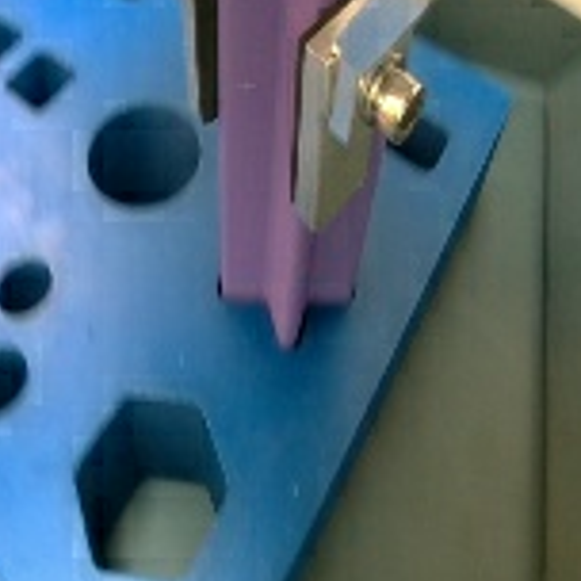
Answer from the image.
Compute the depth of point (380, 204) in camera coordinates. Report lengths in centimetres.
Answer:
~22.0 centimetres.
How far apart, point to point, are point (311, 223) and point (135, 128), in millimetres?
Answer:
~127 millimetres.
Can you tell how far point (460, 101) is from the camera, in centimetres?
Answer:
~25.0 centimetres.
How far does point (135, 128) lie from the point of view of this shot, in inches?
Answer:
~9.4 inches.
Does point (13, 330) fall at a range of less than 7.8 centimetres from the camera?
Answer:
No.
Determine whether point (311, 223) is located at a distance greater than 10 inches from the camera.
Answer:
No.
